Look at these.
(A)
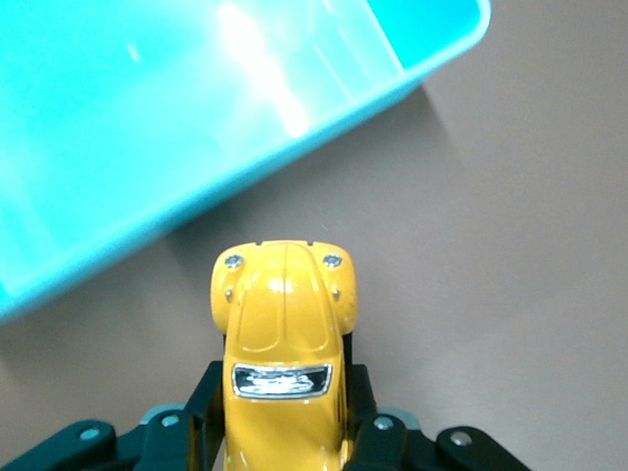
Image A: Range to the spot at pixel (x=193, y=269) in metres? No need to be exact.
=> ~0.29 m
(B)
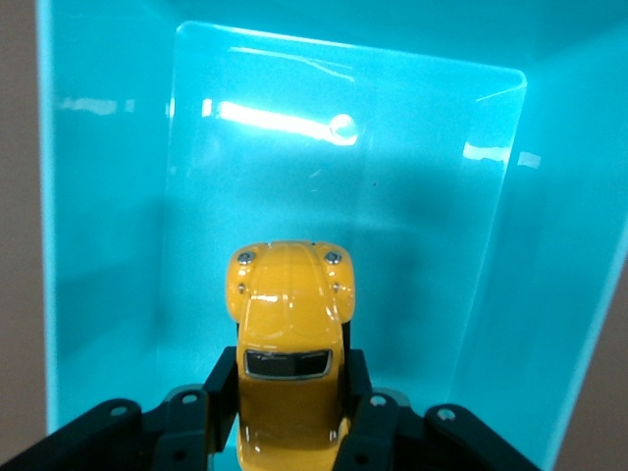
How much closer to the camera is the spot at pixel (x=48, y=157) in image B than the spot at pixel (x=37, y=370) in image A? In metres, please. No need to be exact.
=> 0.12 m
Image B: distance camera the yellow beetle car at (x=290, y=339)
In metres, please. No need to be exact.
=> ~0.13 m
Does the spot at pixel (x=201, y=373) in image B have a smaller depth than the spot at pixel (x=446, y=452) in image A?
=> Nope
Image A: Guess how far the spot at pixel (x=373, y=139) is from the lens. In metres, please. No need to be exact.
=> ~0.29 m
